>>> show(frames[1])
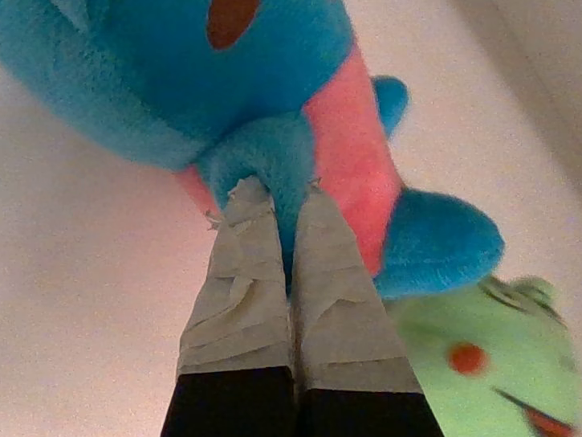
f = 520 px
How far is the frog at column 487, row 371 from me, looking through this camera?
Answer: About 0.230 m
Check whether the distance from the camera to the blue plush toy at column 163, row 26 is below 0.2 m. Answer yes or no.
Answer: Yes
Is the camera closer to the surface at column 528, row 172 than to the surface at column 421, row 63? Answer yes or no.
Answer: No
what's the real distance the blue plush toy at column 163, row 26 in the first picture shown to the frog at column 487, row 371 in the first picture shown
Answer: About 0.190 m
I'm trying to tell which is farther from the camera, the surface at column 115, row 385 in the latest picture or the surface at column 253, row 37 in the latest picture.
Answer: The surface at column 115, row 385 in the latest picture
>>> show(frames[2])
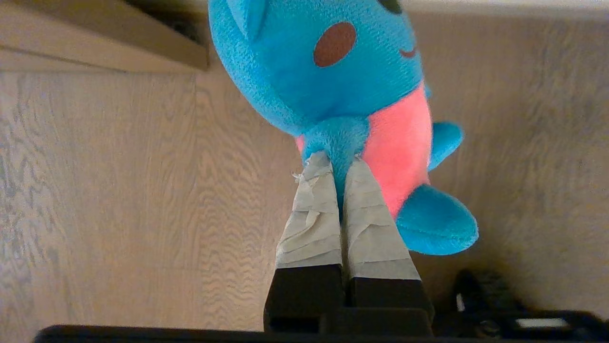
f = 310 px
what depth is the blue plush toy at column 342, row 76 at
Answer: About 0.130 m
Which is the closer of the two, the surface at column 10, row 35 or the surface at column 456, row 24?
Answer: The surface at column 10, row 35
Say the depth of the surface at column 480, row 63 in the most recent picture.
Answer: About 0.579 m
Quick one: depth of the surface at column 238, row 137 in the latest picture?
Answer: About 0.602 m
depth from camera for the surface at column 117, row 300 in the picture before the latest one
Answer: About 0.193 m
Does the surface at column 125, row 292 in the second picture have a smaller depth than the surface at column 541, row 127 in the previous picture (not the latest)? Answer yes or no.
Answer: No
